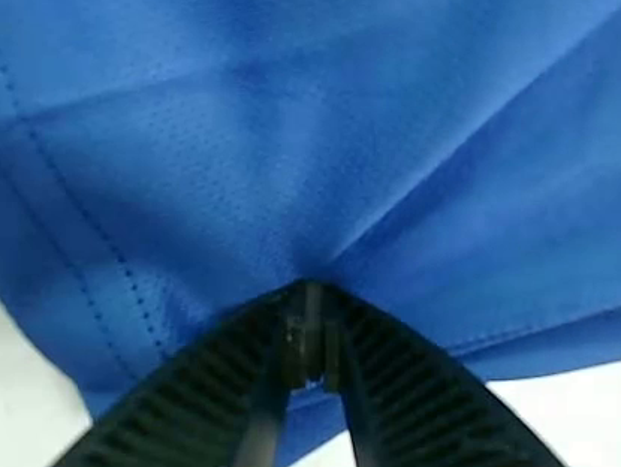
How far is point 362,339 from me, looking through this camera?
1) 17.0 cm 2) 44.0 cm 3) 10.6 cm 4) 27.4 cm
3

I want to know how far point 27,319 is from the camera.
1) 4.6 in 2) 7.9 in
1

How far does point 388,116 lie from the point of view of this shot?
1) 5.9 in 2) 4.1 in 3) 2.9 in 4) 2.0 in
2

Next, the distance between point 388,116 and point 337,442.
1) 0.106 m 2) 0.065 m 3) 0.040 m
2

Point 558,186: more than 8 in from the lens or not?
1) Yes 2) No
2

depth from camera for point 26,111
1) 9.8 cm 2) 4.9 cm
1

